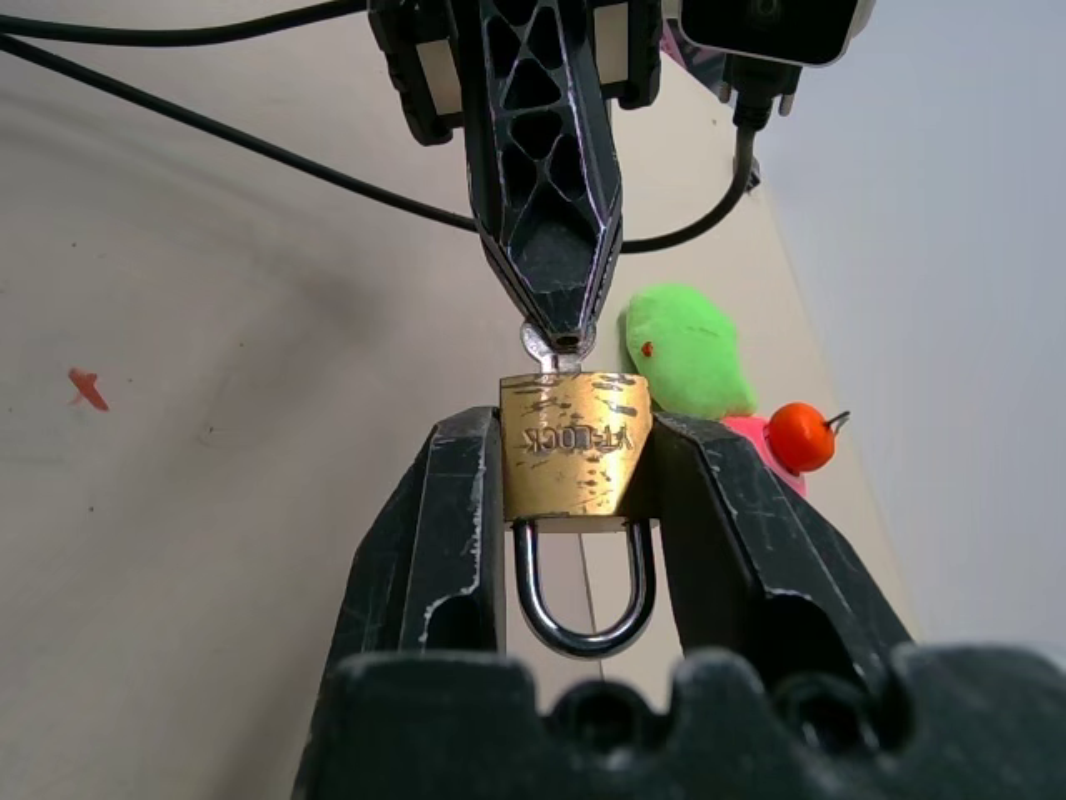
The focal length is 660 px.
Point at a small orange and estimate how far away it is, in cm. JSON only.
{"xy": [801, 437], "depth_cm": 38.6}
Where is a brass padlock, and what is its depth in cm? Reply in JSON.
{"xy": [575, 429], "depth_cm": 9.9}
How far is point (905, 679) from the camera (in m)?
0.06
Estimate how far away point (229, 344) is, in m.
0.25
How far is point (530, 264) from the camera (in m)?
0.12
